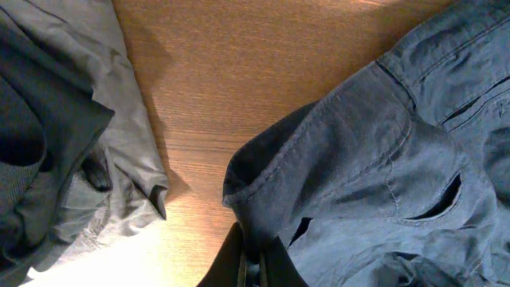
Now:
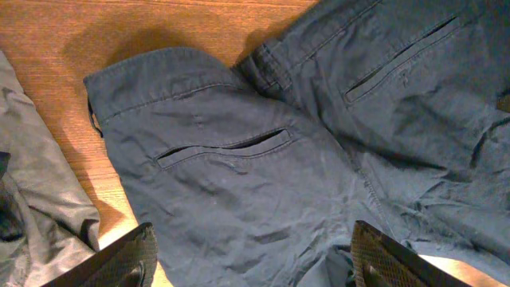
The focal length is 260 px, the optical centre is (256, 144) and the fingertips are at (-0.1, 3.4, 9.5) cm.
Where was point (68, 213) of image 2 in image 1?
[143, 176]
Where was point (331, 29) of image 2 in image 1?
[441, 52]
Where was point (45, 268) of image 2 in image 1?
[120, 222]
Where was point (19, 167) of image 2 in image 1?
[111, 126]
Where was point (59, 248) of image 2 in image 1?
[133, 207]
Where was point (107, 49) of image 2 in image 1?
[207, 26]
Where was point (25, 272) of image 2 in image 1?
[101, 222]
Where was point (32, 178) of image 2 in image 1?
[120, 137]
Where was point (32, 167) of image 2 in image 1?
[122, 127]
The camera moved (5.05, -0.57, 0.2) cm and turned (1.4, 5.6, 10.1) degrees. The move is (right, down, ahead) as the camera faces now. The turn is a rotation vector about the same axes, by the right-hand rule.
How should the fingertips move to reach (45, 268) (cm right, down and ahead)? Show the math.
In image 1: (120, 222)
Lens distortion: small
With the camera's turn undone = (120, 222) rotated by (-1.4, -5.6, -10.1) degrees = (102, 260)
Shift in x = 102 - 45 = 57 px
Pixels from centre = 102 - 256 = -154 px
Depth = (focal length × move right - pixels from centre × move ahead) / shift = (260 × 5.05 - (-154) × 0.2) / 57 = (1313 - (-30.8)) / 57 = 1343.8 / 57 = 23.6 cm
Right of the camera ≈ -19.4 cm
Down from the camera ≈ 11.4 cm
Offset = (right, down, depth) - fingertips = (-19.4, 11.4, 23.6) - (-0.1, 3.4, 9.5) = (-19.3, 8.0, 14.1) cm
Between the fingers? no
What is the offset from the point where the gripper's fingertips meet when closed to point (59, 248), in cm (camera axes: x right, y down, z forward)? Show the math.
In image 1: (133, 207)
Lens distortion: small
With the camera's turn undone = (133, 207) rotated by (-1.4, -5.6, -10.1) degrees = (114, 241)
Shift in x = 114 - 59 = 55 px
Pixels from centre = 114 - 256 = -142 px
Depth = (focal length × move right - pixels from centre × move ahead) / shift = (260 × 5.05 - (-142) × 0.2) / 55 = (1313 - (-28.4)) / 55 = 1341.4 / 55 = 24.4 cm
Right of the camera ≈ -18.8 cm
Down from the camera ≈ 9.9 cm
Offset = (right, down, depth) - fingertips = (-18.8, 9.9, 24.4) - (-0.1, 3.4, 9.5) = (-18.7, 6.5, 14.9) cm
Between the fingers? no
